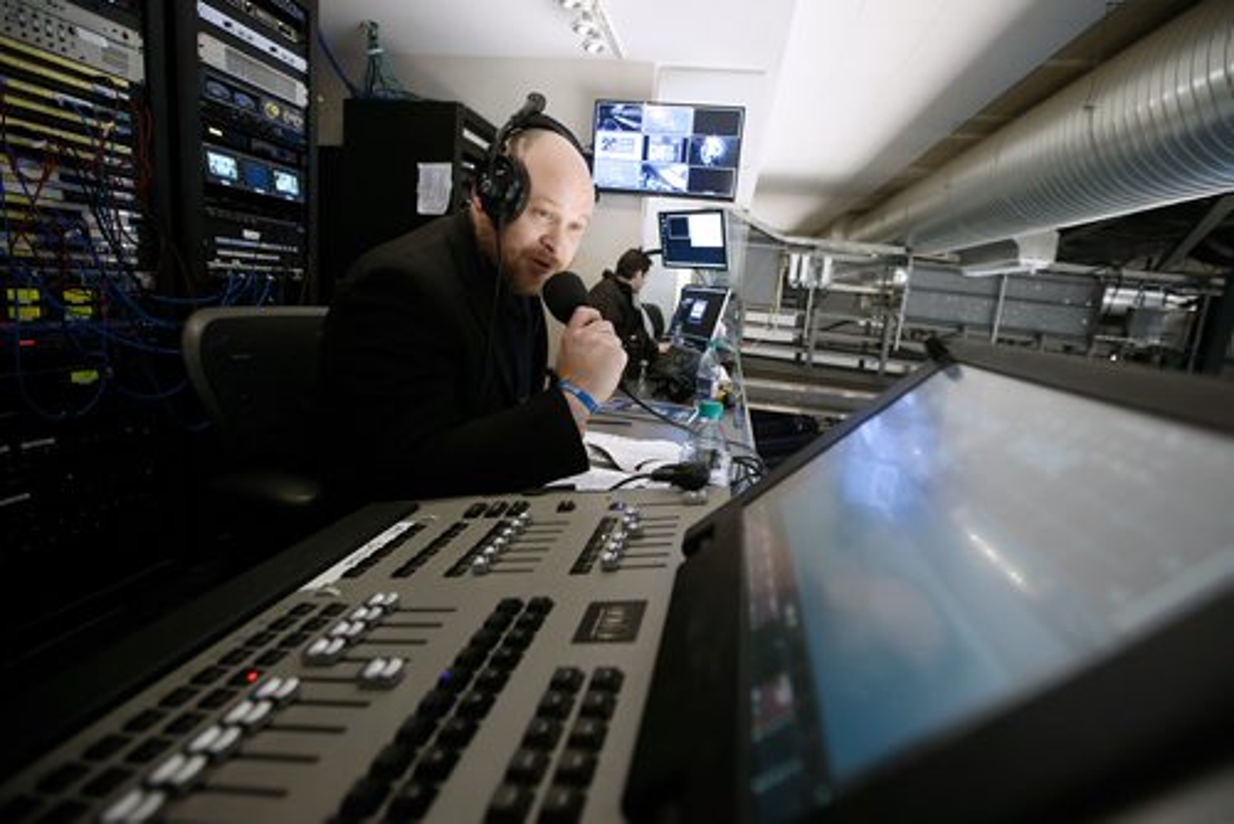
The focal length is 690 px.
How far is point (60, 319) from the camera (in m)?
1.480
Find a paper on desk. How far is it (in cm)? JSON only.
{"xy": [623, 460], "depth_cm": 142.1}
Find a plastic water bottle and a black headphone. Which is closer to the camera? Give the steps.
Plastic water bottle: at (709, 442), depth ≈ 163.3 cm
Black headphone: at (512, 171), depth ≈ 132.1 cm
Comparison: 132.1 < 163.3
Answer: black headphone
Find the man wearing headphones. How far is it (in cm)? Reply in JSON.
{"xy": [470, 336], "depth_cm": 125.6}
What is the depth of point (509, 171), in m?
1.322
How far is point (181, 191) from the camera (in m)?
1.701
